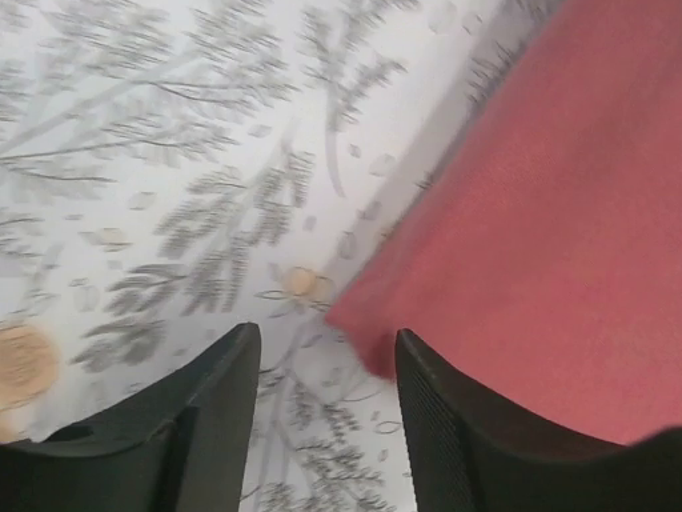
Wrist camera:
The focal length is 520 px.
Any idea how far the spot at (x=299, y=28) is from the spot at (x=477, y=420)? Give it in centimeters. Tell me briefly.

As the crow flies, the spot at (x=299, y=28) to the spot at (x=477, y=420) is 14.9 cm.

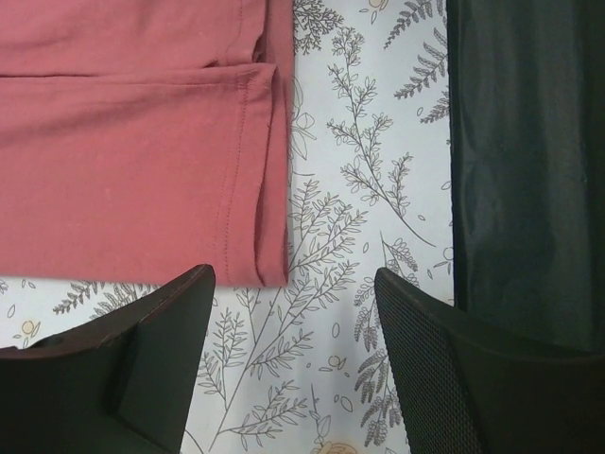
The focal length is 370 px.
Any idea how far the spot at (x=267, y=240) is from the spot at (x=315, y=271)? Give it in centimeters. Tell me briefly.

As the crow flies, the spot at (x=267, y=240) to the spot at (x=315, y=271) is 3.2 cm.

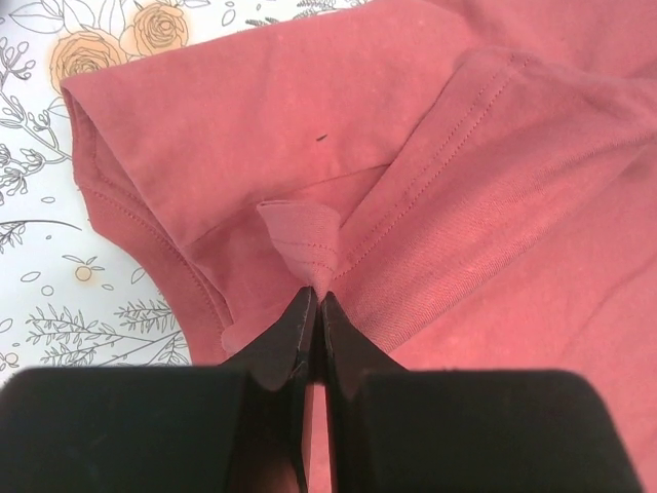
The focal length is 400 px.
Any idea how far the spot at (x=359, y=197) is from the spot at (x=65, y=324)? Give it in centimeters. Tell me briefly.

As the crow flies, the spot at (x=359, y=197) to the spot at (x=65, y=324) is 17.2 cm.

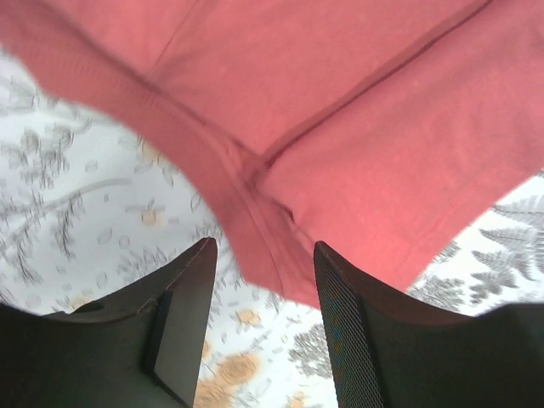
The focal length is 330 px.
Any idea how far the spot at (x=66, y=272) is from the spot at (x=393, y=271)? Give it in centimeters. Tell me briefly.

As the crow flies, the spot at (x=66, y=272) to the spot at (x=393, y=271) is 20.1 cm.

